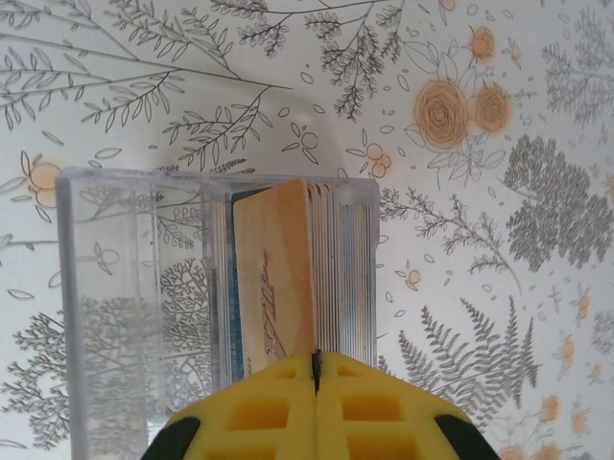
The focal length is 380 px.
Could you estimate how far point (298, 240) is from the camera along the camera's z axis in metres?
0.105

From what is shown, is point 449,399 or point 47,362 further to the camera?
point 449,399

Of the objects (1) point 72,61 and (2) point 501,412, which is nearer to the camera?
(1) point 72,61

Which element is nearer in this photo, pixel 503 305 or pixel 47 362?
pixel 47 362

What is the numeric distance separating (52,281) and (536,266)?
276 mm

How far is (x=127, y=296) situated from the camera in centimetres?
14.7

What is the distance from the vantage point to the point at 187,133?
155mm

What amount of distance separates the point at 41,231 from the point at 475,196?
0.219 meters

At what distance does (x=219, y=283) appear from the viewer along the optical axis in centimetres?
16.2

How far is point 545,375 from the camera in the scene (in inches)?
10.31

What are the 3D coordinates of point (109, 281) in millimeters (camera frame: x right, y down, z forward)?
(-78, 20, 145)

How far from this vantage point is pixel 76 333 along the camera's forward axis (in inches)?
5.52

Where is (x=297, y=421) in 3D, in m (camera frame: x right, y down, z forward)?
(-0.002, 0.031, 0.061)

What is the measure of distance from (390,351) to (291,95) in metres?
0.142

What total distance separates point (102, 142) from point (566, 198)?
0.952ft

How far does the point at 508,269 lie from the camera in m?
0.242

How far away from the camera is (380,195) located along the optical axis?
0.196m

